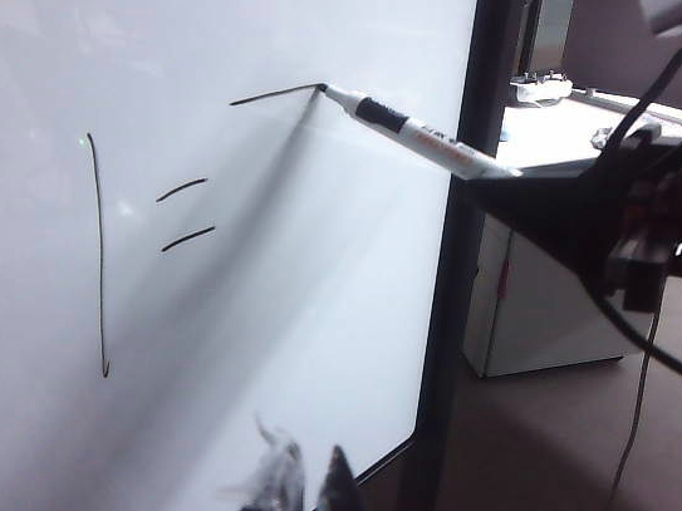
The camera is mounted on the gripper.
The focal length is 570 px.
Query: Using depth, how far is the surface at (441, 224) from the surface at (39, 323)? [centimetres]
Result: Approx. 29.8 centimetres.
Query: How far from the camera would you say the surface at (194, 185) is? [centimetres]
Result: Approx. 29.1 centimetres.
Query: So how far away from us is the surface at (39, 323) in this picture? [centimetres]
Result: Approx. 26.7 centimetres.
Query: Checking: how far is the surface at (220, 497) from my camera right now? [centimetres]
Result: Approx. 40.5 centimetres.
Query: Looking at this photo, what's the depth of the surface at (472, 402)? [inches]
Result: Approx. 61.8 inches.
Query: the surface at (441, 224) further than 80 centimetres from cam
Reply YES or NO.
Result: NO.
